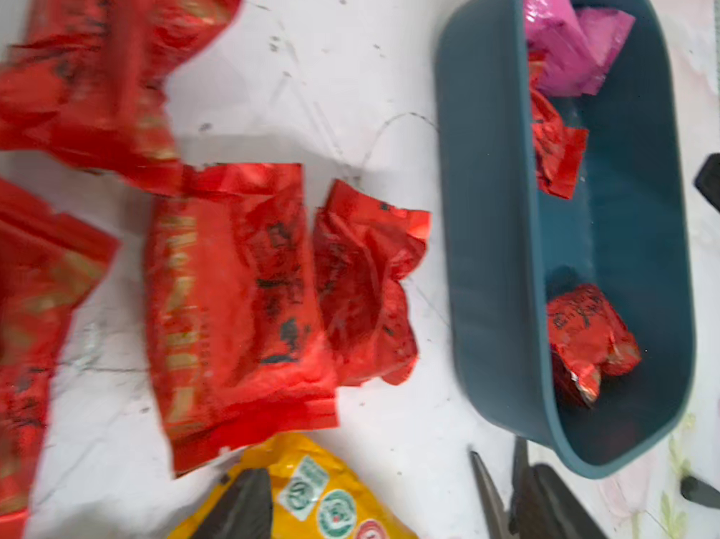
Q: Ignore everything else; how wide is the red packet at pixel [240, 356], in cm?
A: Around 5.2 centimetres, I'd say.
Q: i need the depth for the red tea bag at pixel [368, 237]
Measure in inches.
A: It's roughly 7.4 inches from the lens.
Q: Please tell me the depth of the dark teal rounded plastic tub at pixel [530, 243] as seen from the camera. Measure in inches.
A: It's 8.1 inches away.
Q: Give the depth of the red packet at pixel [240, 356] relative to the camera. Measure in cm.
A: Looks like 15.0 centimetres.
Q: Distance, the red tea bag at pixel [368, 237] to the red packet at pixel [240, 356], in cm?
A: roughly 6.3 centimetres
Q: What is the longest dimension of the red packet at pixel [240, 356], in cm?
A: Probably 8.7 centimetres.
